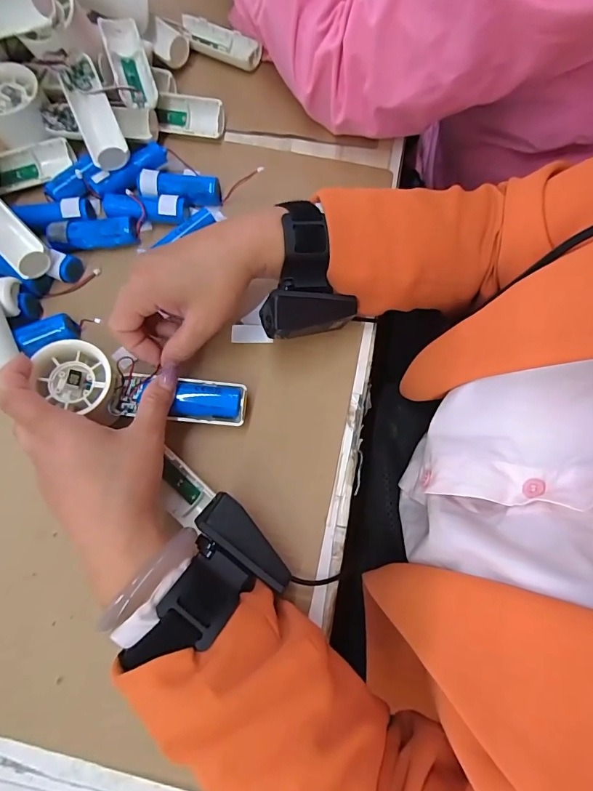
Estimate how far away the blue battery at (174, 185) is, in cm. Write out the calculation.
Edges: (136, 181), (221, 194)
Real size ≈ 7.9 cm
Size in the image = √((221 - 136)² + (194 - 181)²) = 86 px
Focal length ≈ 400 px
Depth = focal length × real size / size in the image = 400 × 7.9 / 86 = 36.7 cm
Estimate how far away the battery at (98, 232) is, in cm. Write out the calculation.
Edges: (45, 238), (137, 232)
Real size ≈ 8.2 cm
Size in the image = √((137 - 45)² + (238 - 232)²) = 92 px
Depth = focal length × real size / size in the image = 400 × 8.2 / 92 = 35.7 cm
